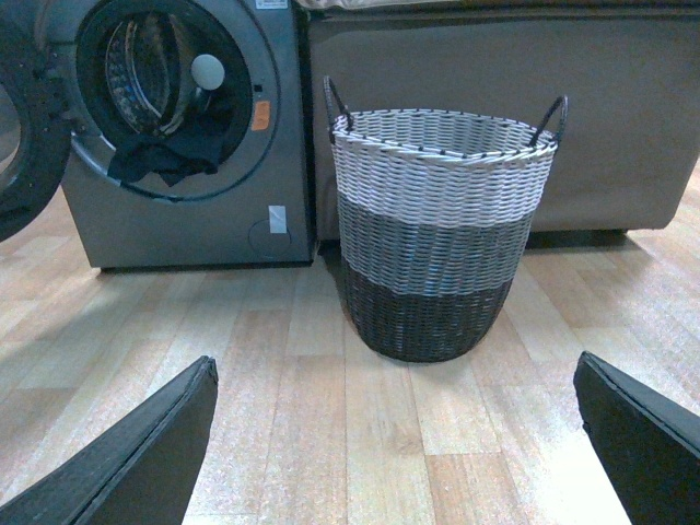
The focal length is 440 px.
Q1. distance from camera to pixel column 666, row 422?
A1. The depth is 8 cm.

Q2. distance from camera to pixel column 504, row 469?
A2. The depth is 61 cm.

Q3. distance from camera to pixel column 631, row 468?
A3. The depth is 8 cm.

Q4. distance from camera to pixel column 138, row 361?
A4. The depth is 85 cm.

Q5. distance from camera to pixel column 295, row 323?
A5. The depth is 94 cm.

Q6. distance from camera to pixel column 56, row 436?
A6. The depth is 69 cm.

